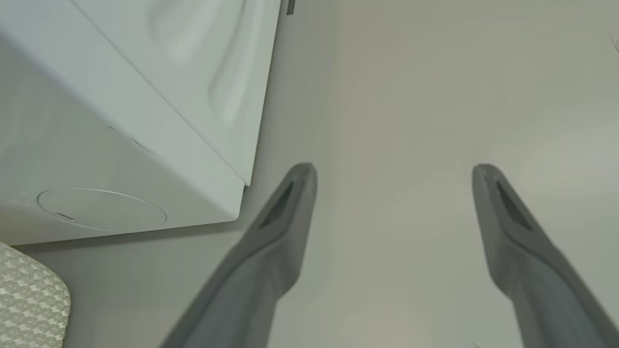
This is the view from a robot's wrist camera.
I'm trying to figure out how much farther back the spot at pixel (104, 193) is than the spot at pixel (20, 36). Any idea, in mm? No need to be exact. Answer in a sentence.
I'd say 155 mm.
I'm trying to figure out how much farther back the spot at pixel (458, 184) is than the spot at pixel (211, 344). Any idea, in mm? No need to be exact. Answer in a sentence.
I'd say 363 mm.
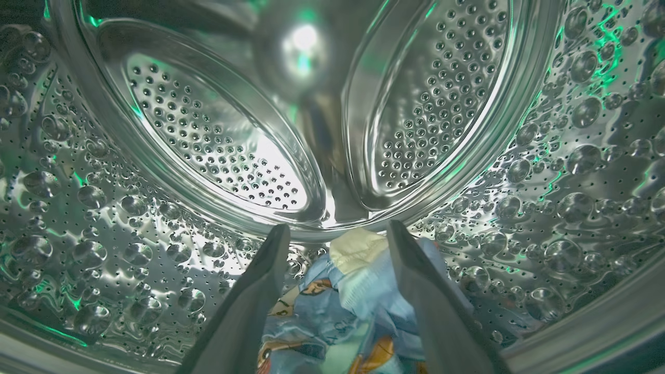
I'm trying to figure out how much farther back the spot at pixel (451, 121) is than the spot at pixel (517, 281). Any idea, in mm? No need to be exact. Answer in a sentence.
I'd say 122 mm.
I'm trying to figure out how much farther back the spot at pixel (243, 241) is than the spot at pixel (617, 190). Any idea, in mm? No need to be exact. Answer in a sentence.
I'd say 200 mm.
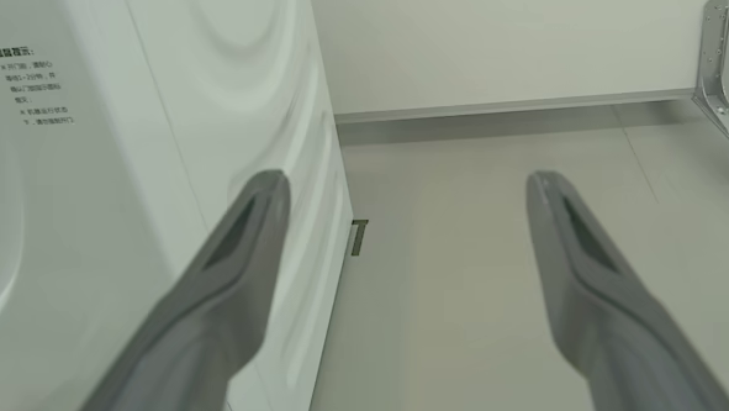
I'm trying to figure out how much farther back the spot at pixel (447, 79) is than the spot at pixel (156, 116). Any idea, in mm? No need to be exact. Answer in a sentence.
I'd say 676 mm.
